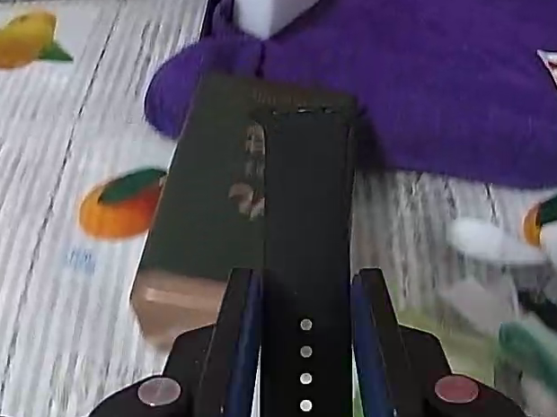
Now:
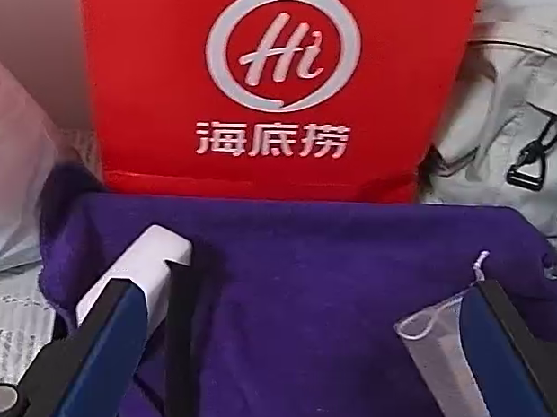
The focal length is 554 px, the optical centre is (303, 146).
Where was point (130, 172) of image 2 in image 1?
out of view
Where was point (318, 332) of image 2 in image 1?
[435, 36]
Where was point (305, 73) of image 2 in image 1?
out of view
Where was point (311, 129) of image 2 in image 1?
out of view
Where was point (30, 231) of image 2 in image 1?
out of view
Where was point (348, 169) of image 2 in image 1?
out of view
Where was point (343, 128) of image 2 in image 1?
out of view
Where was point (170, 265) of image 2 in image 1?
out of view
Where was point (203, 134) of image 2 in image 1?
out of view
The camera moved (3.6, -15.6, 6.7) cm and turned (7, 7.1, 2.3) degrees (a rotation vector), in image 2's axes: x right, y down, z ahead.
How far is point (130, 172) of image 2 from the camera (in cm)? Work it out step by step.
In image 1: out of view, so can't triangulate
Depth ≈ 36.0 cm
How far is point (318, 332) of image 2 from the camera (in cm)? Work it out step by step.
In image 1: (435, 36)
Lens distortion: too large to triangulate
Depth ≈ 34.7 cm
